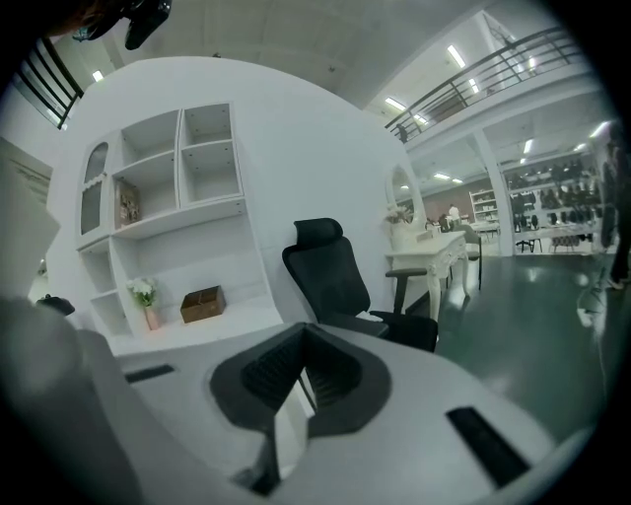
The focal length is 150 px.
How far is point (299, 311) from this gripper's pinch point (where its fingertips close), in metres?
0.87

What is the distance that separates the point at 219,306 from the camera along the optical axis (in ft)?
1.98

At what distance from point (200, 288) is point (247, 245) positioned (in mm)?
363

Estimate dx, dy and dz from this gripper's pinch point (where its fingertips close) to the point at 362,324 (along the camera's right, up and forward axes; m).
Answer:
(0.156, -0.161, 0.289)

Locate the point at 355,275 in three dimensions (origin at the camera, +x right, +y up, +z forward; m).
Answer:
(0.288, -0.157, 0.941)

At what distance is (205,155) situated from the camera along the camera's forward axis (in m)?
0.58

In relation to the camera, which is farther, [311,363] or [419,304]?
[419,304]

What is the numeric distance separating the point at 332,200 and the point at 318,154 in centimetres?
37.8

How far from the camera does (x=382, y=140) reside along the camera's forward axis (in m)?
1.38

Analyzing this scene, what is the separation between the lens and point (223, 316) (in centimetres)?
59.7

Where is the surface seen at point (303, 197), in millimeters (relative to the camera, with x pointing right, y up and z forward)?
(-53, 352, 939)

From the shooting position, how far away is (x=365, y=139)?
4.086ft

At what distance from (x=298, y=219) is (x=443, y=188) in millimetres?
4873

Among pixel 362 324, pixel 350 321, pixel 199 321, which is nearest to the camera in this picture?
pixel 362 324

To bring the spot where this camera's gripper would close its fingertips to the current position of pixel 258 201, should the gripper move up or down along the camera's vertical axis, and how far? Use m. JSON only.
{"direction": "up", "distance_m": 0.347}

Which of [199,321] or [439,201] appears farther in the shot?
[439,201]

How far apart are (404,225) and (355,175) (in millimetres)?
610

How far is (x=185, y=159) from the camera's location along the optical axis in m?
0.53

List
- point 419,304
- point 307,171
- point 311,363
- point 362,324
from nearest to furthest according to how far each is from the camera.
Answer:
1. point 311,363
2. point 362,324
3. point 307,171
4. point 419,304

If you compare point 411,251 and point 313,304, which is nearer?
point 313,304

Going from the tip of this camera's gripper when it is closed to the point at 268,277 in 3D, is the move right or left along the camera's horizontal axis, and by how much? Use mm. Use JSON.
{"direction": "left", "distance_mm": 241}

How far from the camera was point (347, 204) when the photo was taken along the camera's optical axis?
1090 millimetres

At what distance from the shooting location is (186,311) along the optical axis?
1.748 ft

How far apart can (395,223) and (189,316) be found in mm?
1524

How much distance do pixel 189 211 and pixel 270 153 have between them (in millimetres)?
631

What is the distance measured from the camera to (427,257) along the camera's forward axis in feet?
2.92

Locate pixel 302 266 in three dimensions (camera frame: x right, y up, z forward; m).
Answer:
(-0.048, -0.081, 0.788)
